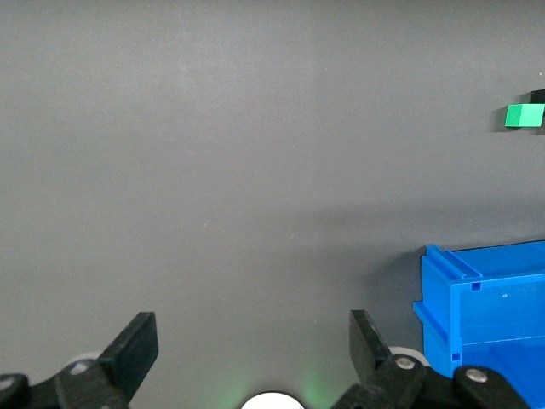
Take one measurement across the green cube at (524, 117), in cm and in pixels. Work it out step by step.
Physical size ≈ 3.4 cm
Endpoints: (524, 104), (524, 126)
Apparent size = 126 - 104 = 22 px
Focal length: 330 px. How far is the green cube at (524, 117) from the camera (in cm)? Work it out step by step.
Distance from the camera = focal length × physical size / apparent size = 330 × 3.4 / 22 = 51.0 cm
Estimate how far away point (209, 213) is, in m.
0.597
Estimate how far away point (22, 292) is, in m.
0.643
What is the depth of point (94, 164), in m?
0.579
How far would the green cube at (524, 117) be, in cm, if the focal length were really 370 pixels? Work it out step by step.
Distance from the camera = focal length × physical size / apparent size = 370 × 3.4 / 22 = 57.2 cm
